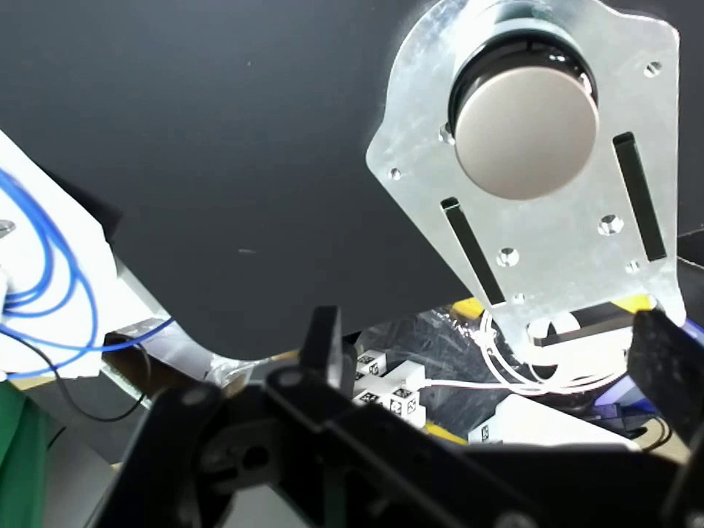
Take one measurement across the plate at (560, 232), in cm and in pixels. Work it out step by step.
True size: about 18.6 cm
Edges: (374, 175), (677, 169)
Size in the image = sqrt((677 - 374)^2 + (175 - 169)^2) = 303 px
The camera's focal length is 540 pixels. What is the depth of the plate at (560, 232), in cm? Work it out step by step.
Depth = focal length * true size / size in the image = 540 * 18.6 / 303 = 33.1 cm
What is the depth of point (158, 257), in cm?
45.8
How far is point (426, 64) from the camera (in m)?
0.309
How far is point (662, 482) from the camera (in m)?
0.087
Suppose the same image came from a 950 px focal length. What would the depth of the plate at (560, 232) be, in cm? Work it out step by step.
Depth = focal length * true size / size in the image = 950 * 18.6 / 303 = 58.3 cm
